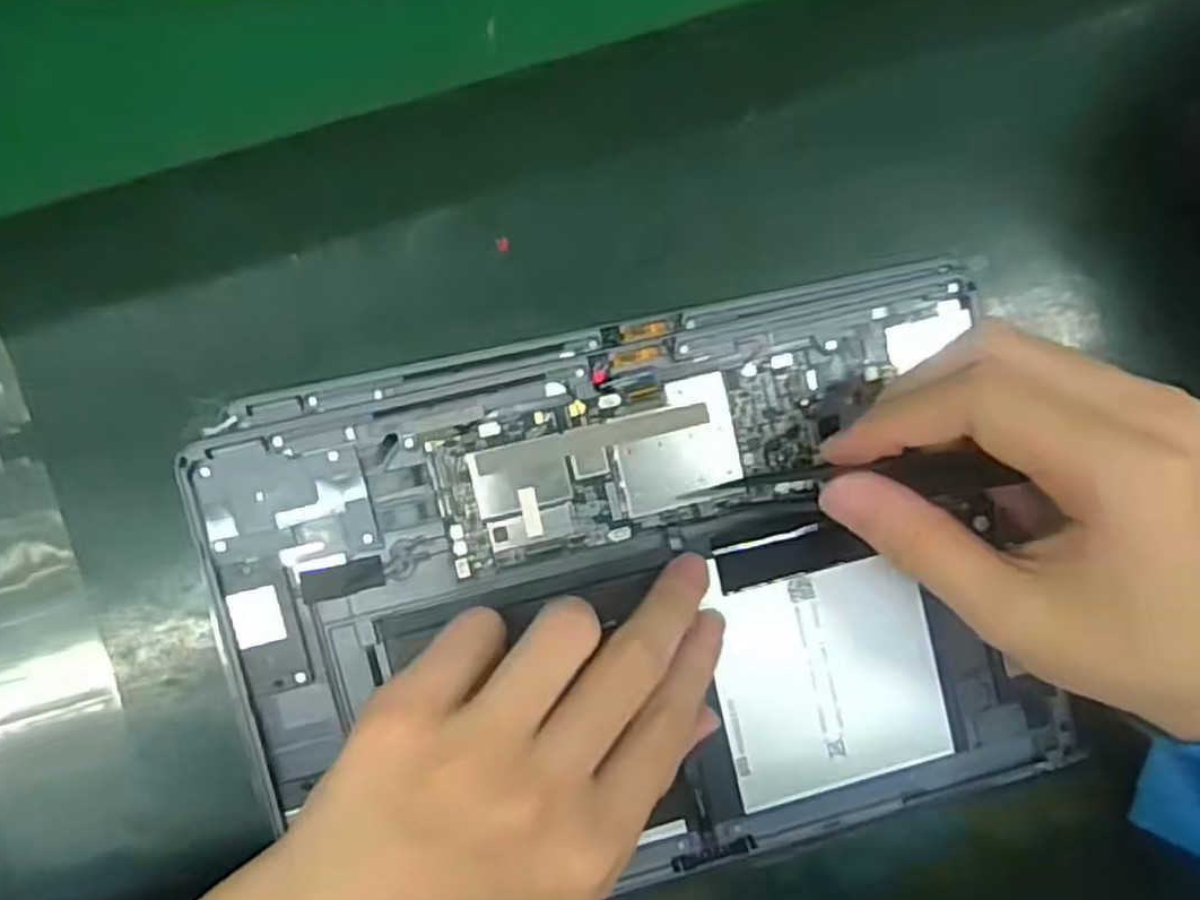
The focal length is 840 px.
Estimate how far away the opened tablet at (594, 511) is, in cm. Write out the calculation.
Endpoints: (177, 484), (978, 306)
Real size ~ 26.6 cm
Size in the image = sqrt((978 - 177)**2 + (484 - 306)**2) = 821 px
Distance = focal length * real size / size in the image = 840 * 26.6 / 821 = 27.2 cm
